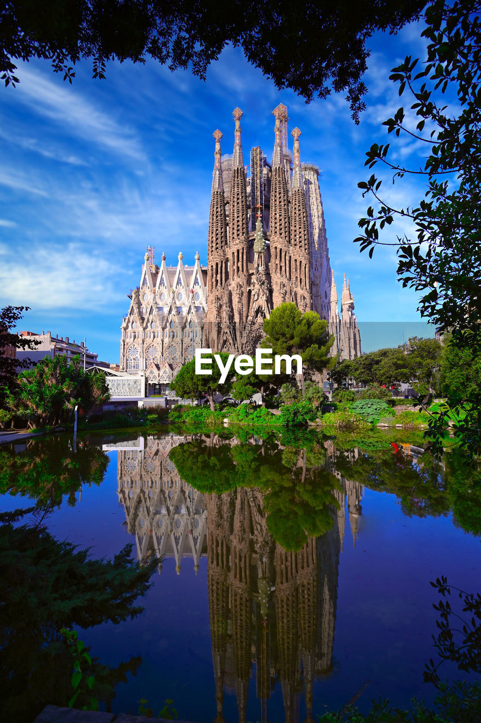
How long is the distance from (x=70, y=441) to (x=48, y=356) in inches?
280

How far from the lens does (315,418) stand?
2252 cm

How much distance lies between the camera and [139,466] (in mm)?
10461

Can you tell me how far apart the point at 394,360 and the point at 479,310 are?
127ft

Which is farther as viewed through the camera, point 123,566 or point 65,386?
point 65,386

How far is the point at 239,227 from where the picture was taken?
1651 inches

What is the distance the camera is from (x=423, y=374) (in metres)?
33.8

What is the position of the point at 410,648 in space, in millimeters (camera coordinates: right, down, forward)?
(1280, 2155, 2896)

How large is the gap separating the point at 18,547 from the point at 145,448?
10.4 meters

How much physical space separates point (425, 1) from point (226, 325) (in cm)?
3651

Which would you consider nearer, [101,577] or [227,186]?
[101,577]

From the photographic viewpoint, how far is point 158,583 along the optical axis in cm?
400

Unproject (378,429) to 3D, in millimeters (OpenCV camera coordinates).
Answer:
(6855, 3378, 19125)

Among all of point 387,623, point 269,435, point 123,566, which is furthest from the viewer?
point 269,435

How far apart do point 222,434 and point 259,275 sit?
989 inches

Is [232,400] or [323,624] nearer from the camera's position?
[323,624]

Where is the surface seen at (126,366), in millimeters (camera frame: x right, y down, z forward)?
(-15844, 665, 53375)

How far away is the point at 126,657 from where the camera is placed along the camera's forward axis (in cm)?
275

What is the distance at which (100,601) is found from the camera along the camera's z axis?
3307mm

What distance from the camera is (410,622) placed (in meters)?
3.21

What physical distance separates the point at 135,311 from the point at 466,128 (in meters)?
54.9

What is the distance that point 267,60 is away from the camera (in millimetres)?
4617

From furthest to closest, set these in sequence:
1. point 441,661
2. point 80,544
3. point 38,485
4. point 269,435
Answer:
point 269,435 → point 38,485 → point 80,544 → point 441,661
